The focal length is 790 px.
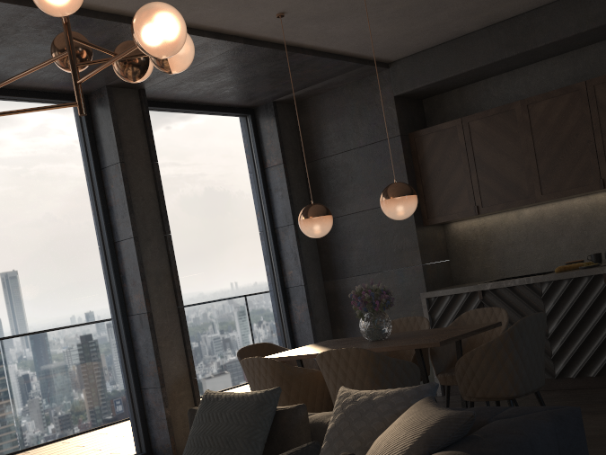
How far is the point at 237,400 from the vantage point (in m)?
3.66

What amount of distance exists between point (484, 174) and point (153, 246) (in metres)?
2.89

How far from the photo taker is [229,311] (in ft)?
24.1

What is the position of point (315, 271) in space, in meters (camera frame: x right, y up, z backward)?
(0.13, -0.44, -7.94)

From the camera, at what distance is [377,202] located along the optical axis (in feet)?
24.7

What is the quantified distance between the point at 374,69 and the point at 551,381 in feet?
10.4

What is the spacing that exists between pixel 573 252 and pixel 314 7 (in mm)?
3075

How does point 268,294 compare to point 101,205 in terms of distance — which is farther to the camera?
point 268,294

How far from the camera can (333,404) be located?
4482 mm

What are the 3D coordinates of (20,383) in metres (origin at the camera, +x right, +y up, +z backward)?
(-2.03, -1.12, -5.71)

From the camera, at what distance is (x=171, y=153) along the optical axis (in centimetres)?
717

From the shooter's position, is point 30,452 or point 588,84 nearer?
point 30,452

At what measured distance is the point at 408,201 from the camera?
4.93 metres

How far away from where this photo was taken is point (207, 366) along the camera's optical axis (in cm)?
703

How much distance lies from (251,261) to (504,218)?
241cm

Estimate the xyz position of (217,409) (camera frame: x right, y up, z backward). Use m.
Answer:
(-0.40, -0.86, -3.69)

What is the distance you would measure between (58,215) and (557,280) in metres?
3.96

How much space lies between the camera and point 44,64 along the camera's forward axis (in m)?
3.46

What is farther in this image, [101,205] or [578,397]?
[101,205]

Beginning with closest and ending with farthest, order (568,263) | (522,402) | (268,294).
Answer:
(522,402) < (568,263) < (268,294)

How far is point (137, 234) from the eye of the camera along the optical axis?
6.36m

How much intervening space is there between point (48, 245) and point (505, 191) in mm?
3756

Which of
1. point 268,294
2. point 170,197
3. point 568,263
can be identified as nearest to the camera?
point 568,263
